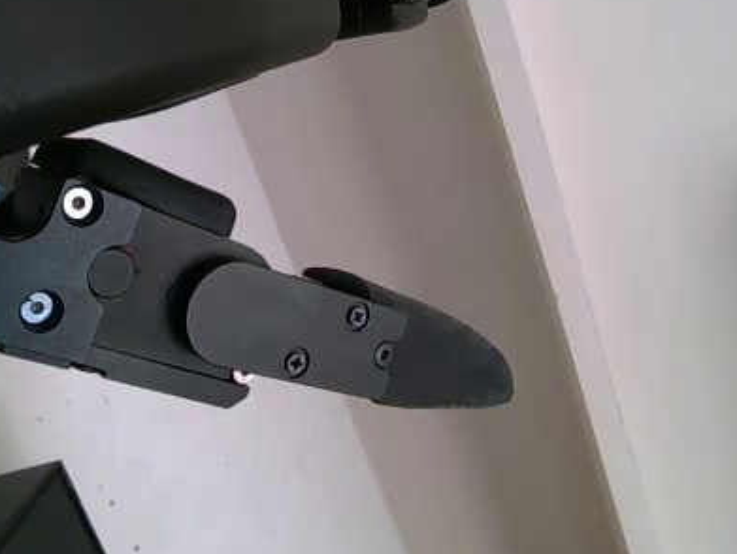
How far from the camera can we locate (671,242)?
0.799m

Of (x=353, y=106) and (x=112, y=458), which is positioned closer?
(x=112, y=458)

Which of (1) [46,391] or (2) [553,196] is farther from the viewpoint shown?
(2) [553,196]

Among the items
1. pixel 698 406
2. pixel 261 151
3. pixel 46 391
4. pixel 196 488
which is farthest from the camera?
pixel 698 406

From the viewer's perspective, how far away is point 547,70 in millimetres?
678

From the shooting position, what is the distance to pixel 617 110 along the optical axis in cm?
72.0

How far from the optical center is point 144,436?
0.397 metres

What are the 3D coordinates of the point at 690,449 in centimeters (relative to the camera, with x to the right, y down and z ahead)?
(36.2, 19.3, 90.9)

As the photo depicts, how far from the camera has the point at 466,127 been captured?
67.4cm

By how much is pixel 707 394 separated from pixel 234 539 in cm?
61.7

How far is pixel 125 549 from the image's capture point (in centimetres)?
36.2

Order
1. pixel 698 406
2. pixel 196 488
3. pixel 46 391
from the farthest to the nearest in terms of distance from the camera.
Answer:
pixel 698 406
pixel 196 488
pixel 46 391

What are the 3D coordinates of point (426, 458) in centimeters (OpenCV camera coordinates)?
(5.8, 18.8, 80.2)

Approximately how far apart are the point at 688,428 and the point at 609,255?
10.07 inches

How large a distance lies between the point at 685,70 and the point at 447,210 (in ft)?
0.882

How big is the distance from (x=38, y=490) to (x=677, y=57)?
690 millimetres

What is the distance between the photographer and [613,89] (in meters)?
0.711

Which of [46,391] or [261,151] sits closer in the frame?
[46,391]

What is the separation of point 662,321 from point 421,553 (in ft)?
1.179

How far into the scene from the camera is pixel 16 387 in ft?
0.990

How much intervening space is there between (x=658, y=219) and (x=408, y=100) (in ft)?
0.996

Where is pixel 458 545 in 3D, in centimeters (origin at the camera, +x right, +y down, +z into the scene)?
(9.6, 29.4, 86.1)

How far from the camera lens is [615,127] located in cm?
72.6
